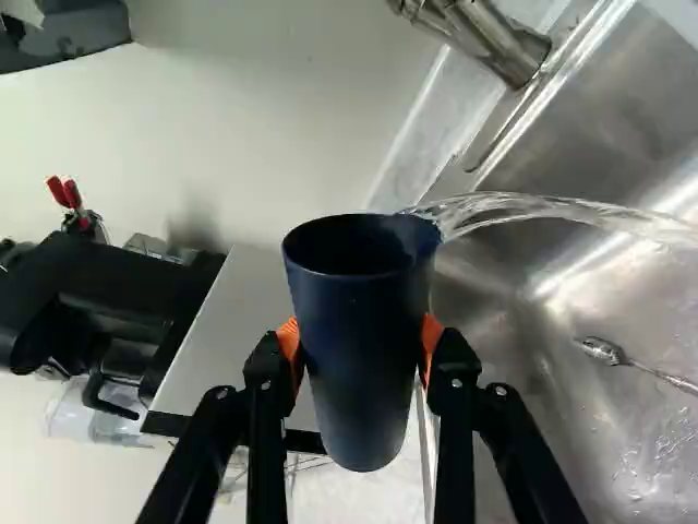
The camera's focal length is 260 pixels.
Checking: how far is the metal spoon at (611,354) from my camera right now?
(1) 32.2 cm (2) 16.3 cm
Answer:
1
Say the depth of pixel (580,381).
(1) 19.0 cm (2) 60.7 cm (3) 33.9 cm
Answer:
3
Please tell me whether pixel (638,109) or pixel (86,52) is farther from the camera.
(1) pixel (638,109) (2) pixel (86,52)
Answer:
2
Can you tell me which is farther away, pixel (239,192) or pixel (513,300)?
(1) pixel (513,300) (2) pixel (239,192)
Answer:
2
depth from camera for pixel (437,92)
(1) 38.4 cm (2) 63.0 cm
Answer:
1
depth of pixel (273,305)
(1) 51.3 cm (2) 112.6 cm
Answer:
1
